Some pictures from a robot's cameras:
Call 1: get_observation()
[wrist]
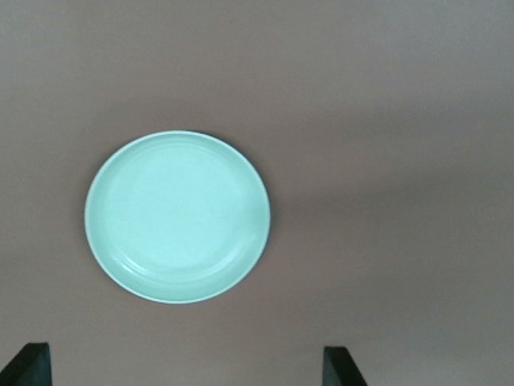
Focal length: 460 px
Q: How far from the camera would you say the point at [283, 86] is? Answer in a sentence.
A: The z-distance from the camera to the point at [283, 86] is 49.3 centimetres.
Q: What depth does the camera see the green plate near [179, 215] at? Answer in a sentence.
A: Judging by eye, the green plate near [179, 215] is 51.5 centimetres from the camera.
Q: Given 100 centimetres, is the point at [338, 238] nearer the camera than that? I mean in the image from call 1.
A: Yes.
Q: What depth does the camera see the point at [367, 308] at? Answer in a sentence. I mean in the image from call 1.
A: The point at [367, 308] appears at a camera distance of 59.0 centimetres.
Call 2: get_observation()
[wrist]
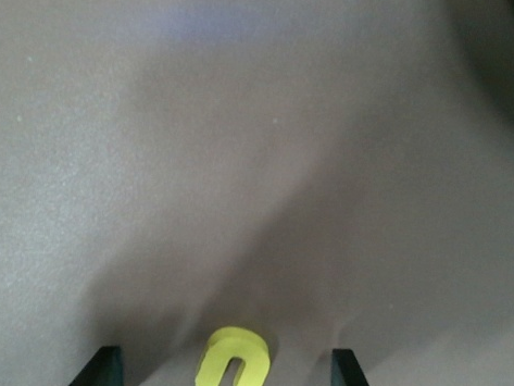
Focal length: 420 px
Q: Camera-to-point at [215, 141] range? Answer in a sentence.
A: The point at [215, 141] lies at roughly 13.7 centimetres from the camera.
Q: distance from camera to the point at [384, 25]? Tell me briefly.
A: The point at [384, 25] is at a depth of 13.3 centimetres.
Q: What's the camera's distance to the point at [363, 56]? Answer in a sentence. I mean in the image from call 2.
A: Relative to the camera, the point at [363, 56] sits at a depth of 13.4 centimetres.
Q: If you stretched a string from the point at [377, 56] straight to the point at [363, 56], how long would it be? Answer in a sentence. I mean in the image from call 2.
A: The distance separating the point at [377, 56] and the point at [363, 56] is roughly 0.4 centimetres.
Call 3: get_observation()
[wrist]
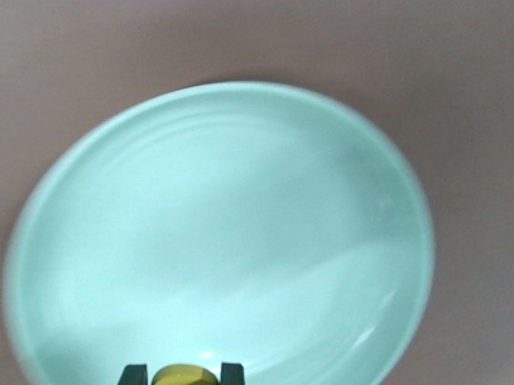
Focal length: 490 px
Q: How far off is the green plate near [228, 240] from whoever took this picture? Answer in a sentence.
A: Measured from the camera, the green plate near [228, 240] is 23.9 centimetres away.
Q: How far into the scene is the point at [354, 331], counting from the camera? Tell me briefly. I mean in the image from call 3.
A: The point at [354, 331] is at a depth of 26.5 centimetres.
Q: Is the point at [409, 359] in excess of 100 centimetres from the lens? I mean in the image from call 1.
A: No.
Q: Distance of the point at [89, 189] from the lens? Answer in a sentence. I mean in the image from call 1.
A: The range from the camera to the point at [89, 189] is 49.3 centimetres.
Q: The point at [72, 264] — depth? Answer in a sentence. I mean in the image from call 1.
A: From the lens, the point at [72, 264] is about 51.6 centimetres away.
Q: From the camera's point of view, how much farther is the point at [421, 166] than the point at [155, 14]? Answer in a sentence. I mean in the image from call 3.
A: Subtracting the depth of the point at [155, 14] from that of the point at [421, 166] gives 5.1 centimetres.
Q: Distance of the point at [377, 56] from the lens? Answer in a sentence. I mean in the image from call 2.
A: In camera coordinates, the point at [377, 56] has a depth of 13.4 centimetres.
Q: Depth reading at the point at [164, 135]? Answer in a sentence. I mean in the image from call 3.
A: The estimated depth of the point at [164, 135] from the camera is 21.2 centimetres.
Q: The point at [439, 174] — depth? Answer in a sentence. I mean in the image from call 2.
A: From the lens, the point at [439, 174] is about 14.2 centimetres away.
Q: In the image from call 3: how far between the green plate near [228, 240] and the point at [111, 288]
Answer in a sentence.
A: The distance of the green plate near [228, 240] from the point at [111, 288] is about 6.1 centimetres.
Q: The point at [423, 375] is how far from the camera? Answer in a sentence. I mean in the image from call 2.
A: The point at [423, 375] has a depth from the camera of 15.5 centimetres.
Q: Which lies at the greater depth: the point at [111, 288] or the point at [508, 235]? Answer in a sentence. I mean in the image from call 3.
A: Out of the point at [111, 288] and the point at [508, 235], the one further from the camera is the point at [508, 235].
